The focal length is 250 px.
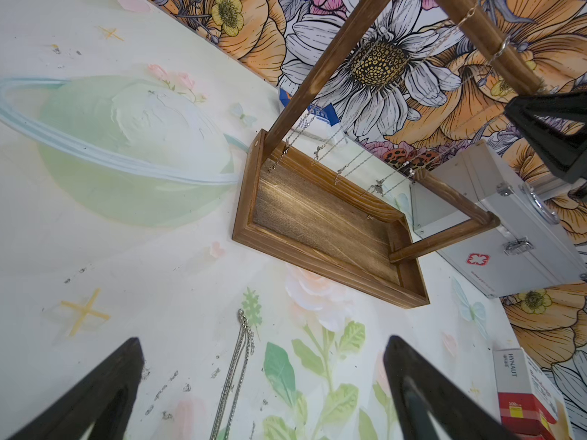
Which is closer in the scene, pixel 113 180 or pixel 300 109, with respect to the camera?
pixel 113 180

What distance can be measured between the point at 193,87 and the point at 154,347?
0.316 meters

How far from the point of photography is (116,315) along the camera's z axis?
178mm

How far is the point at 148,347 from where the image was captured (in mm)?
182

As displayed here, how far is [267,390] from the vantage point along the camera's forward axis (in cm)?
22.5

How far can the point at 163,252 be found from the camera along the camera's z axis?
219 millimetres

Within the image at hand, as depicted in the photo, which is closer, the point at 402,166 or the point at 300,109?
the point at 300,109

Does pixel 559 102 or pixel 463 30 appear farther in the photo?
pixel 559 102

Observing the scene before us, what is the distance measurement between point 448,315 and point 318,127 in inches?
15.42

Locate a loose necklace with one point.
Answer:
(239, 365)

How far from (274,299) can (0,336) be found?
0.211 m

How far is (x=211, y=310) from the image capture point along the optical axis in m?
0.224

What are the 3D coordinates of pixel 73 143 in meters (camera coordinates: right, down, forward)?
(-0.207, -0.067, 0.209)

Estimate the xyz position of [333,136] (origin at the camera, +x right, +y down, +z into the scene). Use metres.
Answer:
(0.074, -0.152, 0.484)

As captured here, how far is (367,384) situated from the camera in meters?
0.299

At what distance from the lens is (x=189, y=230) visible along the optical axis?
0.244 meters

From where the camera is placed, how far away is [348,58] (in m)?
0.475

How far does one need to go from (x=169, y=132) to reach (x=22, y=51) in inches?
5.92
